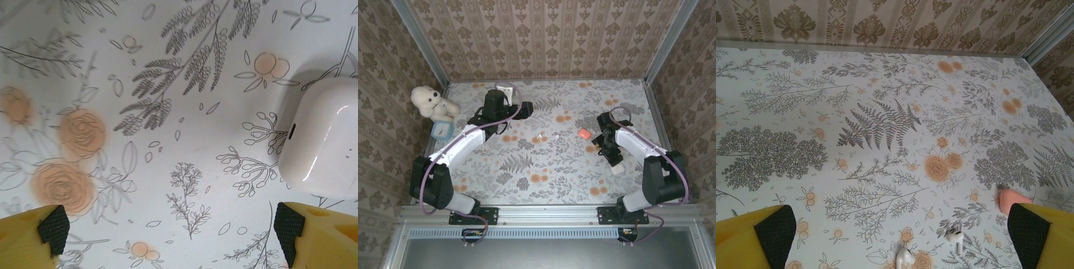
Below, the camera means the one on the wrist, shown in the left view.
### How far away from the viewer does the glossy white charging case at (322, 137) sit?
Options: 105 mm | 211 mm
105 mm

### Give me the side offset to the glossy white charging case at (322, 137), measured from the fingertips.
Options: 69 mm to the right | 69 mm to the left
69 mm to the right

